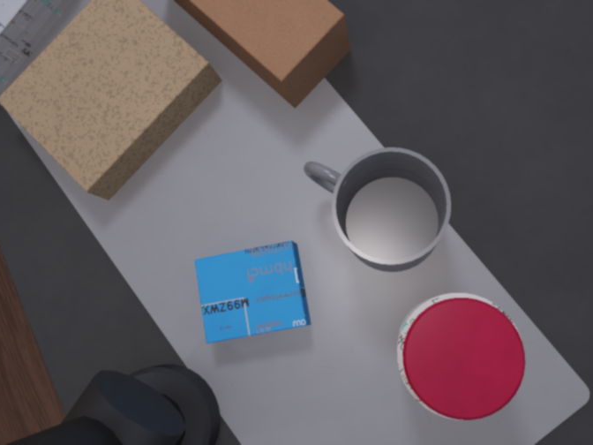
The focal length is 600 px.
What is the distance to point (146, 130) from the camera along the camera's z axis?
521 mm

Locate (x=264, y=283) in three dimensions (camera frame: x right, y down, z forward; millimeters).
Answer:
(-26, 51, 497)

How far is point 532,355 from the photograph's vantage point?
482mm

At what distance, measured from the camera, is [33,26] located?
0.58 metres

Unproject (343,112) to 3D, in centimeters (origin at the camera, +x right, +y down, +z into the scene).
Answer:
(4.2, -9.9, 53.6)

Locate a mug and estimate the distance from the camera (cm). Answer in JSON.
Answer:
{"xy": [387, 207], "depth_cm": 51.4}

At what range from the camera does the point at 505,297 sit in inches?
19.34

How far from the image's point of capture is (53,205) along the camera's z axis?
0.57 m

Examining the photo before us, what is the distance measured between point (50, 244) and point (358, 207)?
0.29m

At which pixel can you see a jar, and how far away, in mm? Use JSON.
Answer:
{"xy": [461, 356], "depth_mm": 368}

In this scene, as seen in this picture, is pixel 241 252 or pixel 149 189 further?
pixel 149 189

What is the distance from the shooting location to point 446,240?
1.659 ft

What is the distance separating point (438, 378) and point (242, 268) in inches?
7.75

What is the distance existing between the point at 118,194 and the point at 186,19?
178 mm

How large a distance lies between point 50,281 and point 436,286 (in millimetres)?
349

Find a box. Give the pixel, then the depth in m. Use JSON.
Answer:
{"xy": [109, 93], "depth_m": 0.529}

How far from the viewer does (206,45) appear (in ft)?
1.86

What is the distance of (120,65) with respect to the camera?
1.744 ft

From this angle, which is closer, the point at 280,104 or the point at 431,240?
the point at 431,240
